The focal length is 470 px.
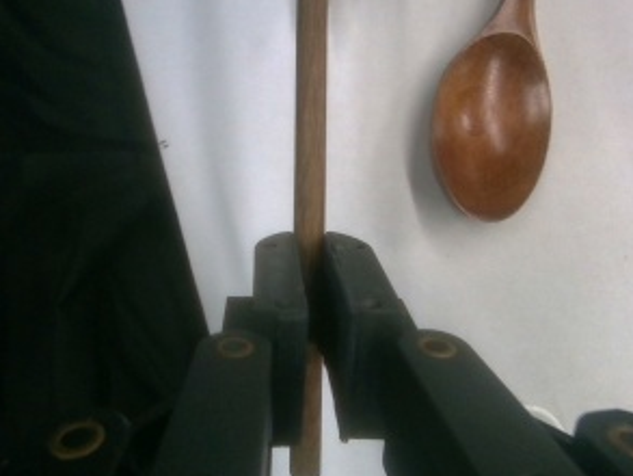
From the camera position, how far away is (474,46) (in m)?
0.161

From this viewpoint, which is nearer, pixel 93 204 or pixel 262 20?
pixel 262 20

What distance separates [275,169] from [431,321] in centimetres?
7.7

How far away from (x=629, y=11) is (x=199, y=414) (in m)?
0.208

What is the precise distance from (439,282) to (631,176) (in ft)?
0.268

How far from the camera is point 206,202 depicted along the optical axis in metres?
0.160

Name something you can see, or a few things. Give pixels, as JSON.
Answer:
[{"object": "wooden stick", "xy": [307, 141]}]

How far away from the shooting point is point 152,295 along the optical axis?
0.195 m

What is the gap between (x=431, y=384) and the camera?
0.063 m

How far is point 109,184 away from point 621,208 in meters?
0.203

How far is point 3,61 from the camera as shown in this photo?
0.187 metres

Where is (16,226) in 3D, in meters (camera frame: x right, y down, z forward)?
(-0.128, -0.005, 0.187)

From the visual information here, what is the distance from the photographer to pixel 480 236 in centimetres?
17.5

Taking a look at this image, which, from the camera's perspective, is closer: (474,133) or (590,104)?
(474,133)

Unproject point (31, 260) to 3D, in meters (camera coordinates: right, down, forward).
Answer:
(-0.121, 0.010, 0.186)

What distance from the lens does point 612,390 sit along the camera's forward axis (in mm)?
184

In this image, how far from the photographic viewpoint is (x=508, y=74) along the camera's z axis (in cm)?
15.9

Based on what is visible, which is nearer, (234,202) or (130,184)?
(234,202)
